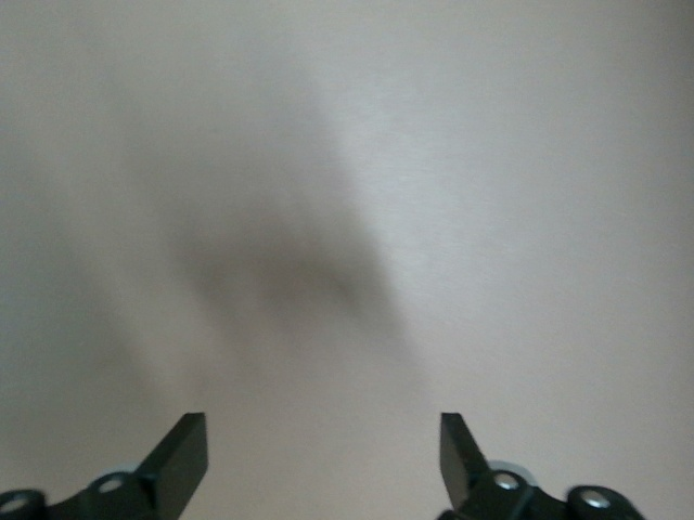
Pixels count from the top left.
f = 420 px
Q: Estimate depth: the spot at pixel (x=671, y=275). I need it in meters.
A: I'd say 0.28 meters.
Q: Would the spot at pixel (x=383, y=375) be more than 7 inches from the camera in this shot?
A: Yes.
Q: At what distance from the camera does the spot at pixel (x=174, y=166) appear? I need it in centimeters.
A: Roughly 26 centimeters.
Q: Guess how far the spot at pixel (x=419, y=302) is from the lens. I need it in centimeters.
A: Looks like 28 centimeters.
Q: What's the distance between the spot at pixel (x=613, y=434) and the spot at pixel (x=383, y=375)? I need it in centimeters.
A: It's about 17 centimeters.
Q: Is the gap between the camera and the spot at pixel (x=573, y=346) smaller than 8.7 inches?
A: No.
